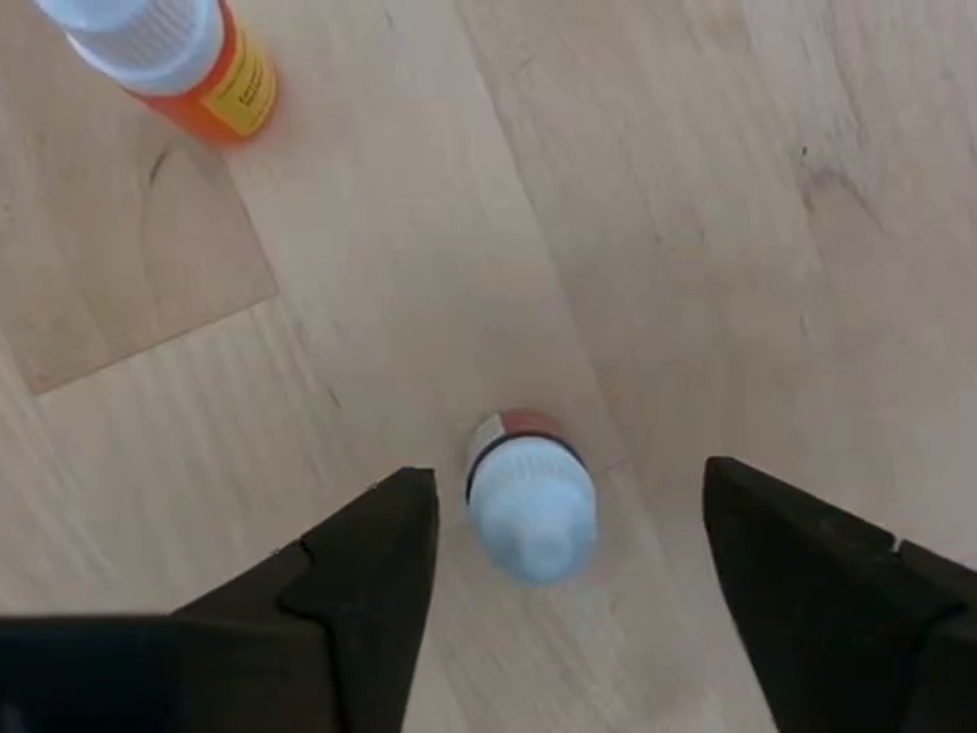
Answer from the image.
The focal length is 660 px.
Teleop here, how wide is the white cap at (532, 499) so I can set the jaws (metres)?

0.016 metres

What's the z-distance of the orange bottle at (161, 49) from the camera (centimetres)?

7.7 centimetres

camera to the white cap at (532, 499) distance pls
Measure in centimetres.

8.3 centimetres

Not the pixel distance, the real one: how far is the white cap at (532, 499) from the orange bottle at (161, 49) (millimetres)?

70 millimetres

